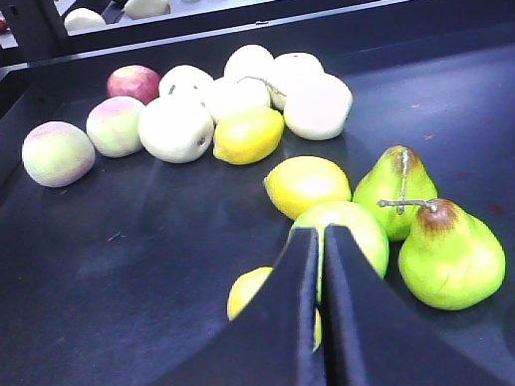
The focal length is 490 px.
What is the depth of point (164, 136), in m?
0.574
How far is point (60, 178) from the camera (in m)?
0.587
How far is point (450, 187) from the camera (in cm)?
50.4
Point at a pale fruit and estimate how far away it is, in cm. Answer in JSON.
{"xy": [58, 152], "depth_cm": 57.8}
